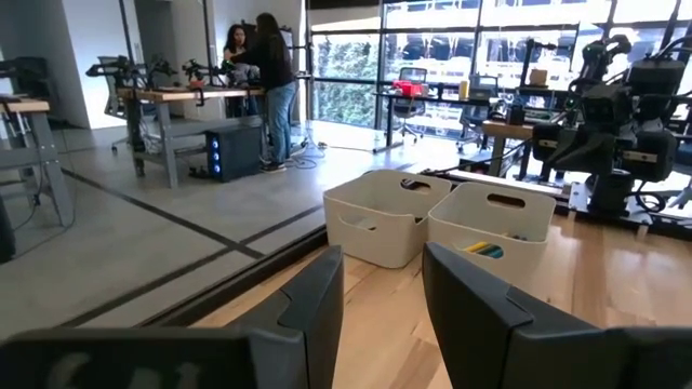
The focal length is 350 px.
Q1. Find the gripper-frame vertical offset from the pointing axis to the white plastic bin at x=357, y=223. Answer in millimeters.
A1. You'd move 143 millimeters down.

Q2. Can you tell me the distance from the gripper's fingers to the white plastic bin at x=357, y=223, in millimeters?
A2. Around 377 millimeters, I'd say.

